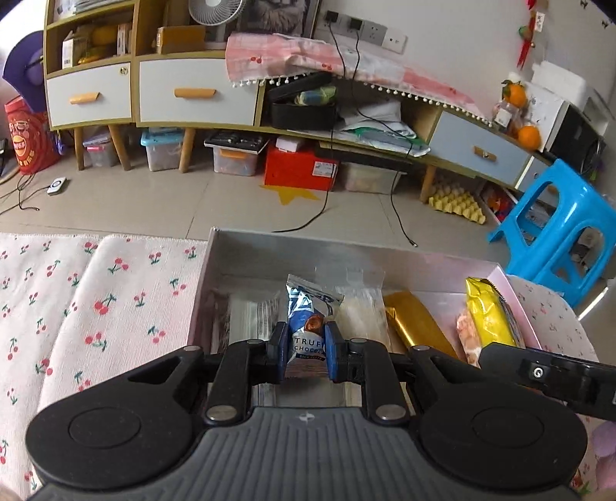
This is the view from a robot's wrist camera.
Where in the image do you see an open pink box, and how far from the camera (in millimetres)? (497, 270), 226 mm
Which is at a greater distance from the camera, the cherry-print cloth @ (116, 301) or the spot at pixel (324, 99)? the spot at pixel (324, 99)
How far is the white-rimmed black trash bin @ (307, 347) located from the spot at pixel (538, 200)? not in this picture
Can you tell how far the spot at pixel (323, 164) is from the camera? 858 mm
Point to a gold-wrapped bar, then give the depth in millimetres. (416, 324), 196 mm
